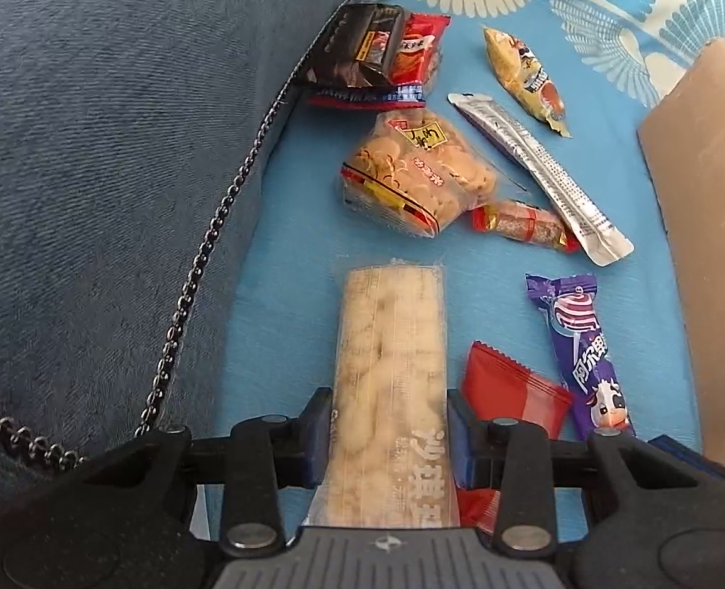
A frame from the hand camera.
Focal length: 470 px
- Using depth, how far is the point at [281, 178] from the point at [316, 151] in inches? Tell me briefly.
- About 1.2 in.
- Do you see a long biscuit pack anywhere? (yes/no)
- Yes
